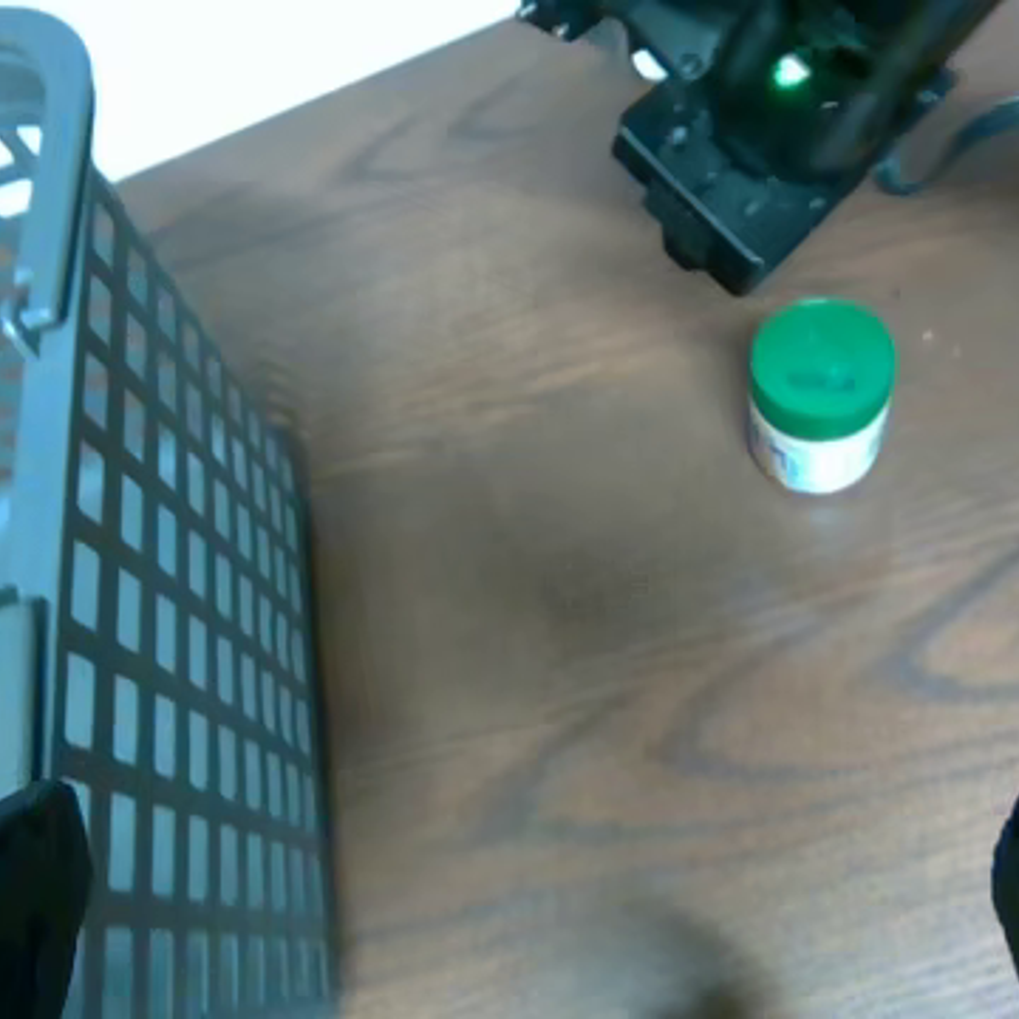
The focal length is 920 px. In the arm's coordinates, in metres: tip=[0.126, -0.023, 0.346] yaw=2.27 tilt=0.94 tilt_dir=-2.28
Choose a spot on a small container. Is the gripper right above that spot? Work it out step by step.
Small container: at (825, 349)
Where the gripper would land: (704, 942)
Gap right in the image ~ 0.075 m
Gap up in the image ~ 0.244 m
Image right, in the arm's axes = (cos(yaw), sin(yaw)) = (cos(2.27), sin(2.27)) = (-0.644, 0.765)
Image up, in the arm's axes = (-sin(yaw), cos(yaw)) = (-0.765, -0.644)
Move = gap right * image right + gap up * image up = 0.075 * (-0.644, 0.765) + 0.244 * (-0.765, -0.644) = (-0.235, -0.100) m
New position = tip + move = (0.126, -0.023) + (-0.235, -0.100) = (-0.109, -0.123) m
Distance to move = sqrt((-0.235)**2 + (-0.100)**2) = 0.255 m
Lined up (within 0.02 m)? 0.255 >= 0.02, so no
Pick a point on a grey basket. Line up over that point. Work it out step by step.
Grey basket: at (58, 442)
Where the gripper would land: (704, 942)
Gap right in the image ~ -0.156 m
Gap up in the image ~ 0.117 m
Image right, in the arm's axes = (cos(yaw), sin(yaw)) = (cos(2.27), sin(2.27)) = (-0.644, 0.765)
Image up, in the arm's axes = (-sin(yaw), cos(yaw)) = (-0.765, -0.644)
Move = gap right * image right + gap up * image up = -0.156 * (-0.644, 0.765) + 0.117 * (-0.765, -0.644) = (0.011, -0.195) m
New position = tip + move = (0.126, -0.023) + (0.011, -0.195) = (0.137, -0.218) m
Distance to move = sqrt(0.011**2 + (-0.195)**2) = 0.195 m
Lined up before moving (within 0.02 m)? 0.195 >= 0.02, so no
